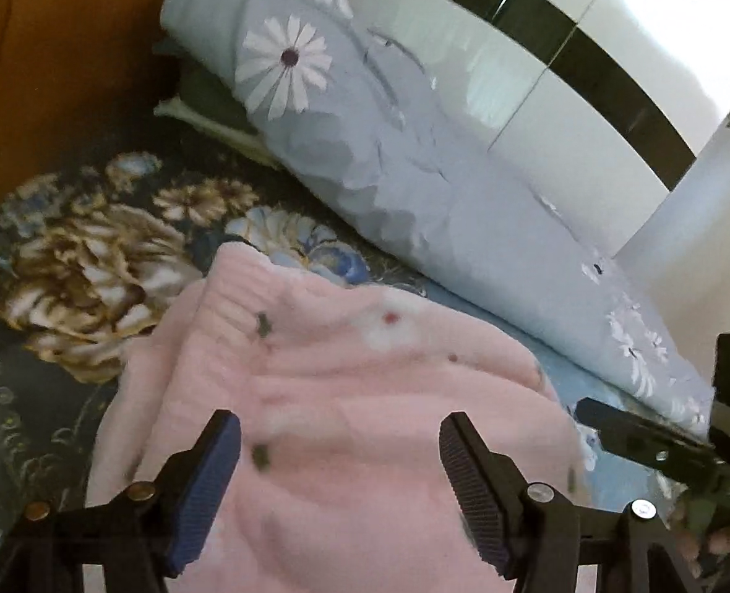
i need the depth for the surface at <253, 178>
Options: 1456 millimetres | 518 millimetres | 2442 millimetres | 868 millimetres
518 millimetres
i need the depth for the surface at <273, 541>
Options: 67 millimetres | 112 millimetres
112 millimetres
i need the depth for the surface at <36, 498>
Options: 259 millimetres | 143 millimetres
143 millimetres
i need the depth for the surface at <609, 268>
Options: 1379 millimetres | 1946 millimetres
1379 millimetres
